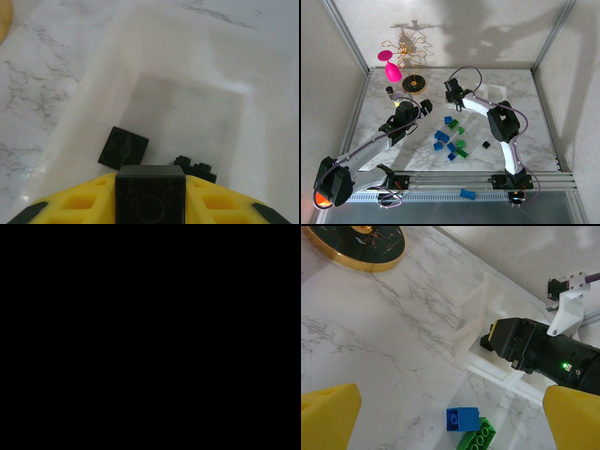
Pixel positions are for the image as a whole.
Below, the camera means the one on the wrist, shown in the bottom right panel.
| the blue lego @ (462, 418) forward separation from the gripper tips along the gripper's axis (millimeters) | 99 |
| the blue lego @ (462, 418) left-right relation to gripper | right |
